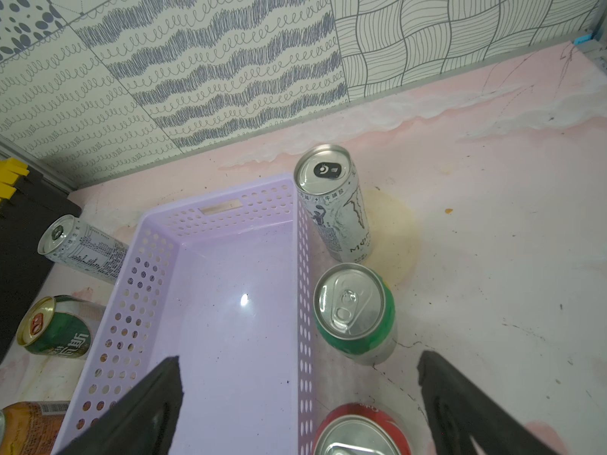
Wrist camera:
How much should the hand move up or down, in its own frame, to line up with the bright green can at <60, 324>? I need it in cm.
down: 15.0cm
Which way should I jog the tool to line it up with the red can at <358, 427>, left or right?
right
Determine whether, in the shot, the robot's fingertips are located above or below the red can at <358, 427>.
above
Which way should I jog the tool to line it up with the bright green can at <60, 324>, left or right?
left
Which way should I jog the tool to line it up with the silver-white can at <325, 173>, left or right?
right
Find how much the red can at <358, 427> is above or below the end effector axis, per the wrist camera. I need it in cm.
down: 8.6cm
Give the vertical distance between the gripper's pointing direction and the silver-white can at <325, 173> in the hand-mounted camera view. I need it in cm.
up: 2.4cm
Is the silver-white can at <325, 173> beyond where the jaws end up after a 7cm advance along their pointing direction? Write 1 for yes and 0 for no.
1
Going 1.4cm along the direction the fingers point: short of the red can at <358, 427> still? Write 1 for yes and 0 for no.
1
